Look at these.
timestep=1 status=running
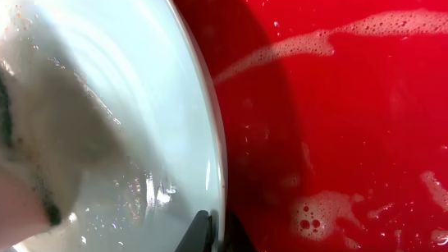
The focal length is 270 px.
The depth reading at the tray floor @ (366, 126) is 7.5 centimetres.
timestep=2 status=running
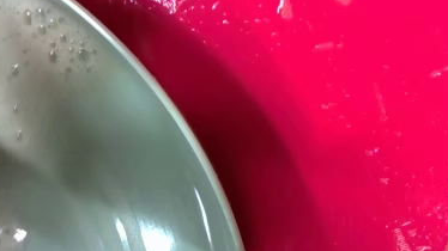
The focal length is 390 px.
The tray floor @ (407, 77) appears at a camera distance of 8.4 centimetres.
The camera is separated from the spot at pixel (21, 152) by 11.1 centimetres.
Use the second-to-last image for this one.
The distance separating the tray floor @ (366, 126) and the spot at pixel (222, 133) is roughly 4.3 centimetres.
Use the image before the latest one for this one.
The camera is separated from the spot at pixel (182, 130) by 9.8 centimetres.
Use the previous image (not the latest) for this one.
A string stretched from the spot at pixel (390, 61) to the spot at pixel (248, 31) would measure 4.0 centimetres.
